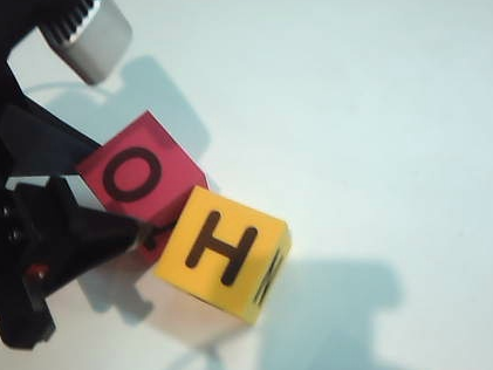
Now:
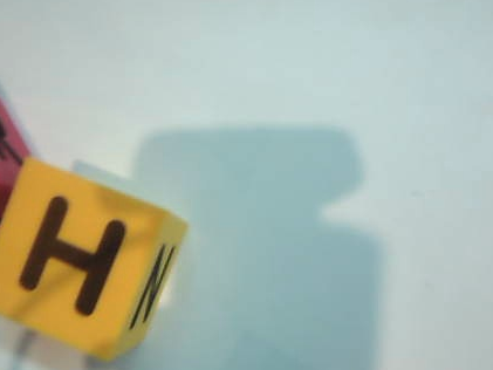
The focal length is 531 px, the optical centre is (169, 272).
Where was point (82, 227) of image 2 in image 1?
[229, 230]
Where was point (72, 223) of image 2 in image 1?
[222, 227]
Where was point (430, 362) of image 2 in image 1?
[480, 352]
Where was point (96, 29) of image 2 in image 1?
[235, 114]
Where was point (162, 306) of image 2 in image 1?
[271, 303]
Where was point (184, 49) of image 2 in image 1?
[296, 127]
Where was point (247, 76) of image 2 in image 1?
[341, 145]
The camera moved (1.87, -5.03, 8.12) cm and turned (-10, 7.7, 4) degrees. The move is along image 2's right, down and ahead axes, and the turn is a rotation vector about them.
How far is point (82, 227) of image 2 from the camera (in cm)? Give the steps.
Match in image 1: (229, 230)
Lens distortion: small
Corrected for the turn = (229, 230) rotated by (10, -7.7, -4) degrees = (152, 133)
Disparity in y = 133 - 227 = -94 px
Pixels from centre = 133 - 272 = -139 px
Depth = (focal length × move down - pixels from centre × move ahead) / disparity = (531 × (-5.03) - (-139) × 8.12) / (-94) = (-2670.93 - (-1128.68)) / (-94) = -1542.25 / (-94) = 16.4 cm
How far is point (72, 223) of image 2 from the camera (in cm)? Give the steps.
Match in image 1: (222, 227)
Lens distortion: small
Corrected for the turn = (222, 227) rotated by (10, -7.7, -4) degrees = (144, 130)
Disparity in y = 130 - 223 = -93 px
Pixels from centre = 130 - 272 = -142 px
Depth = (focal length × move down - pixels from centre × move ahead) / disparity = (531 × (-5.03) - (-142) × 8.12) / (-93) = (-2670.93 - (-1153.04)) / (-93) = -1517.89 / (-93) = 16.3 cm
